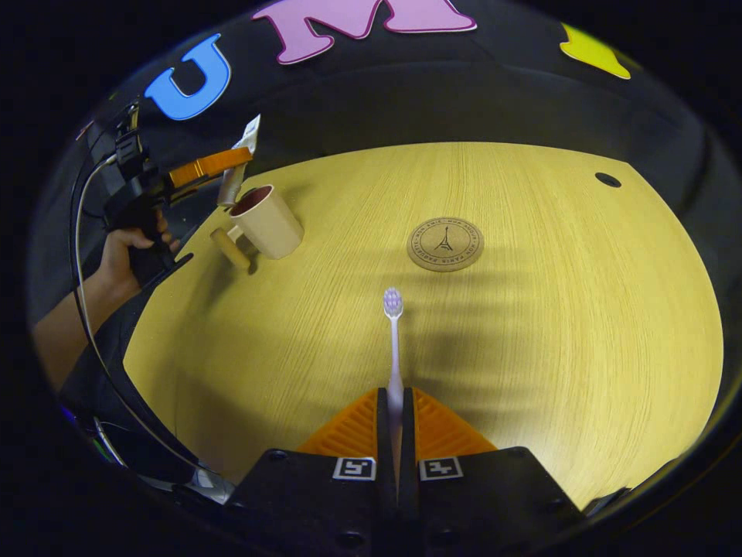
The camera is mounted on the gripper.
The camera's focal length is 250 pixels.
Please tell me the depth of the beige cup as seen from the camera. Tell me briefly. 29.1 cm, roughly.
Estimate the camera's range to the round cork coaster. Tell me briefly. It's about 29.7 cm away.
From this photo, how wide is the round cork coaster? Tell me briefly. I'd estimate 9.4 cm.
